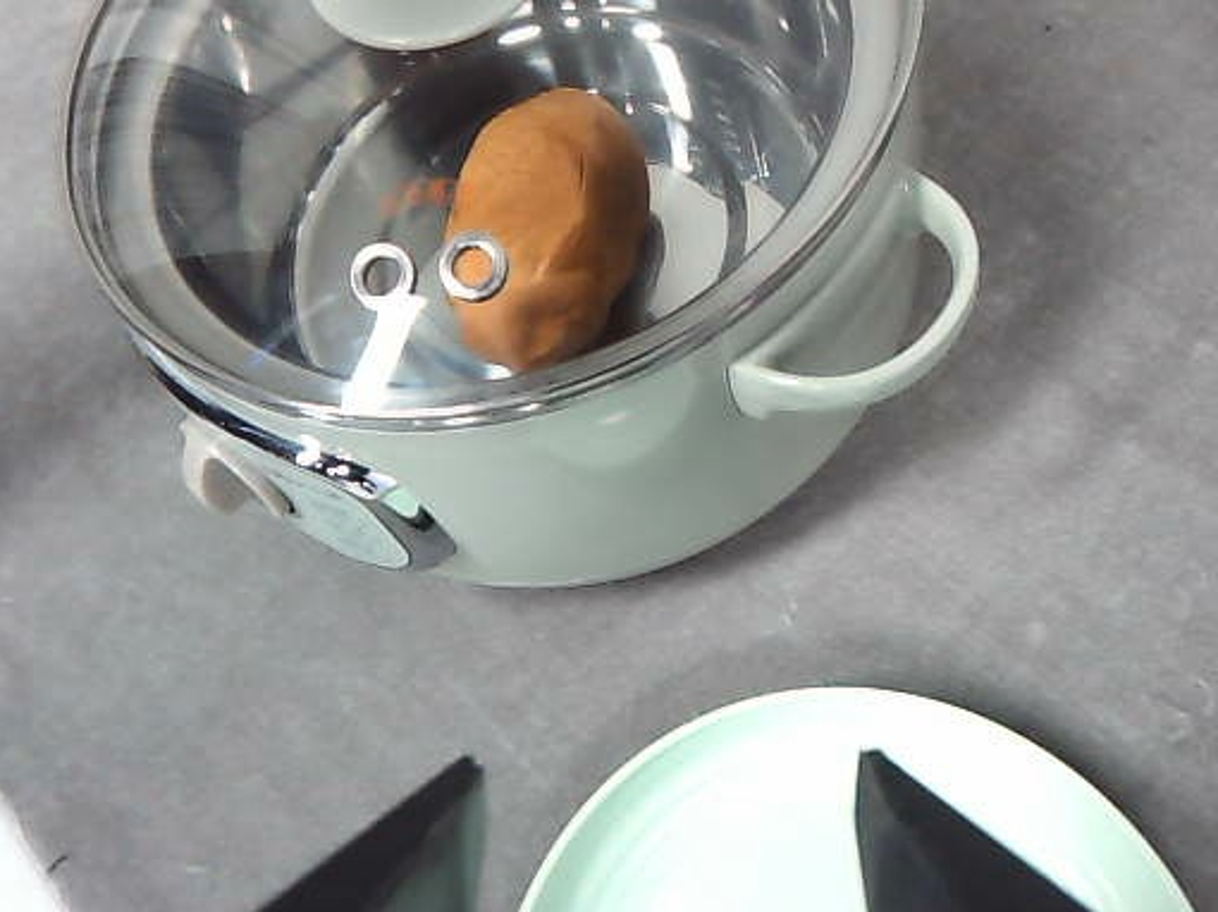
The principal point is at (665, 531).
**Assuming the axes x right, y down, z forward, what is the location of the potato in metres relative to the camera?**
[-0.033, -0.104, 0.318]

